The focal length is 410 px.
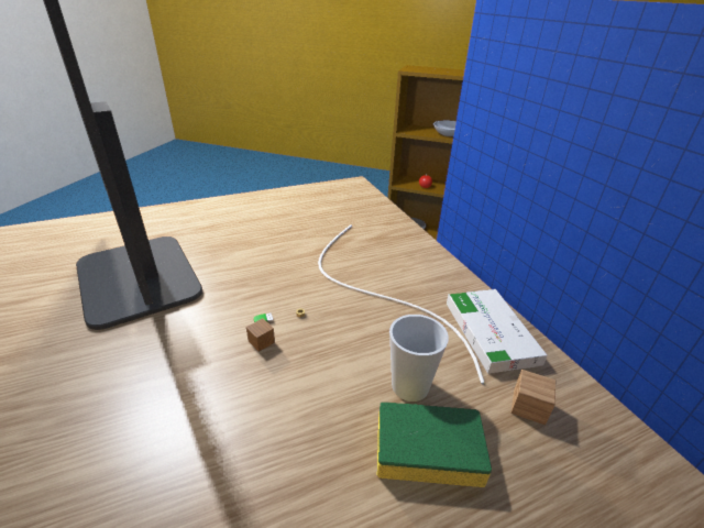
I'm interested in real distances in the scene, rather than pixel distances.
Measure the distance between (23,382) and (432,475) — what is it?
50.9cm

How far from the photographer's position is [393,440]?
0.431 m

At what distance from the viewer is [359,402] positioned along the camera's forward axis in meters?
0.507

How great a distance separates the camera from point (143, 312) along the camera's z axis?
619 mm

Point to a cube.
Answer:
[261, 334]

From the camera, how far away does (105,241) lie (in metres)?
0.799

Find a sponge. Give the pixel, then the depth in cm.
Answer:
(432, 444), 42.8 cm

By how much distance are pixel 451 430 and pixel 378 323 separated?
0.214 m

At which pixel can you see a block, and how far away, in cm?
(534, 397), 47.3 cm

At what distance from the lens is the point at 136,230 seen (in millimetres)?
635

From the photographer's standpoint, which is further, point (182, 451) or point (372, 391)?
point (372, 391)

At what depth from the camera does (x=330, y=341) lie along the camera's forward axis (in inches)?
23.30

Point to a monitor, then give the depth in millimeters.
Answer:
(111, 266), 713 millimeters

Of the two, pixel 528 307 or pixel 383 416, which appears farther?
pixel 528 307

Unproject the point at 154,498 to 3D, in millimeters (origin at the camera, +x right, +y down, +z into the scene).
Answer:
(-195, 232, 406)

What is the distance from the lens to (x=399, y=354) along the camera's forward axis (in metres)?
0.465

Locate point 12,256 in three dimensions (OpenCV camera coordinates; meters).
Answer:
(-0.616, -0.013, 0.747)

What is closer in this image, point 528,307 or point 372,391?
point 372,391

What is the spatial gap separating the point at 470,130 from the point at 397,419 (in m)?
0.882

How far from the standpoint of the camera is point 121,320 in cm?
60.5

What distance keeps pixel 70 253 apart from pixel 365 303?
1.825 feet
